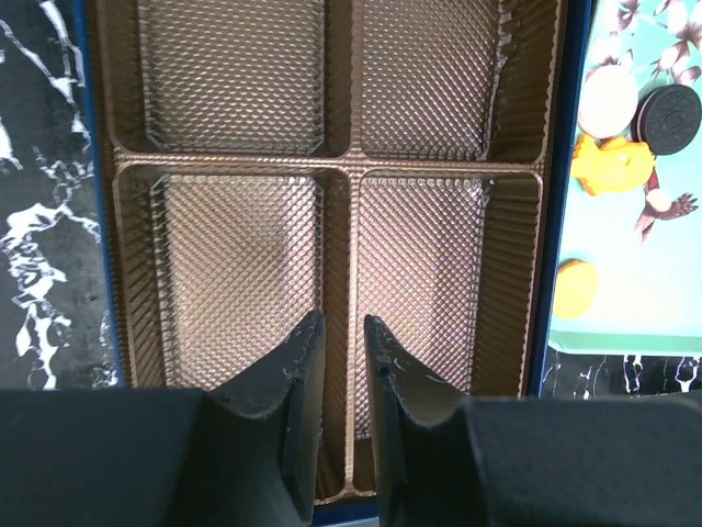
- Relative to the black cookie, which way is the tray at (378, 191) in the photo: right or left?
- Left
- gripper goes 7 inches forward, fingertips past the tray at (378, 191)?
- Yes
